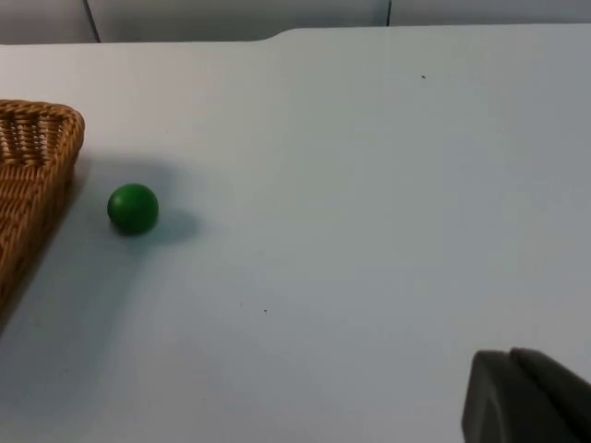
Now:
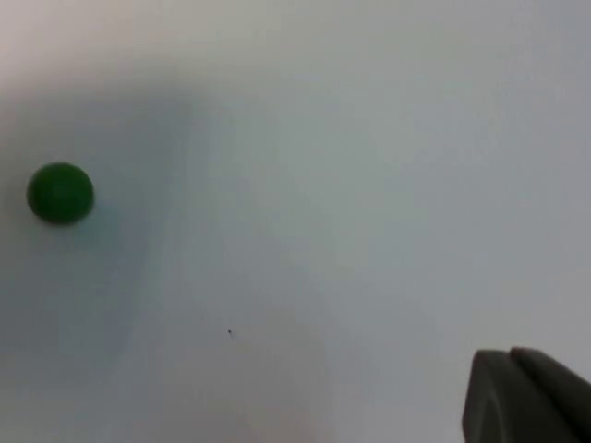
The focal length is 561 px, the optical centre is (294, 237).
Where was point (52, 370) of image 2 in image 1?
[116, 337]
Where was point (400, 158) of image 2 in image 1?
[399, 193]
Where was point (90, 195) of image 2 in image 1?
[156, 208]
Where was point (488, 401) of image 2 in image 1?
on the gripper
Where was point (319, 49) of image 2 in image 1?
[334, 127]
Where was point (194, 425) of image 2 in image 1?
[232, 376]
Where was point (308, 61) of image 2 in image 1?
[325, 134]
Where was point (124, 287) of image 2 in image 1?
[177, 280]
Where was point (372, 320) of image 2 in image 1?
[381, 302]
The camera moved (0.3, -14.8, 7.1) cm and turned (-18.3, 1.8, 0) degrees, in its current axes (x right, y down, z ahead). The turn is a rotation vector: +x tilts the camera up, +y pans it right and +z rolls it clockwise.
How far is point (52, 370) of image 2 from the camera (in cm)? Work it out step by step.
Match in image 1: (116, 337)
Lens distortion: small
Without the rotation = (116, 337) rotated by (18.3, -1.8, 0) degrees = (97, 156)
Parallax in y = 156 - 370 = -214 px
Pixels from centre = 156 - 237 = -81 px
Depth = (focal length · move down - pixels from centre · move ahead) / parallax = (561 · (-14.8) - (-81) · 7.1) / (-214) = (-8302.8 - (-575.1)) / (-214) = -7727.7 / (-214) = 36.1 cm
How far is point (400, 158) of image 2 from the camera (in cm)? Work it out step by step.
Match in image 1: (399, 193)
Lens distortion: small
Without the rotation = (399, 193) rotated by (18.3, -1.8, 0) degrees = (388, 2)
Parallax in y = 2 - 158 = -156 px
Pixels from centre = 2 - 237 = -235 px
Depth = (focal length · move down - pixels from centre · move ahead) / parallax = (561 · (-14.8) - (-235) · 7.1) / (-156) = (-8302.8 - (-1668.5)) / (-156) = -6634.3 / (-156) = 42.5 cm
